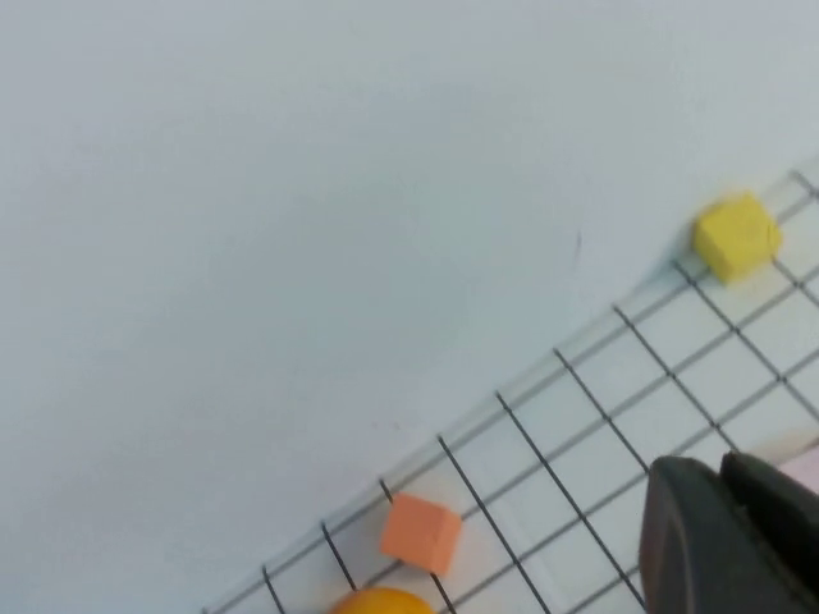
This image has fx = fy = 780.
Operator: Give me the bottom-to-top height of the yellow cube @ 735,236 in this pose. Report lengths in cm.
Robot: 2.8 cm
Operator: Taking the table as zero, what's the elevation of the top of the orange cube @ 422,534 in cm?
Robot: 3.7 cm
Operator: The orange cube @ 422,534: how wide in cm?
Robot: 4.6 cm
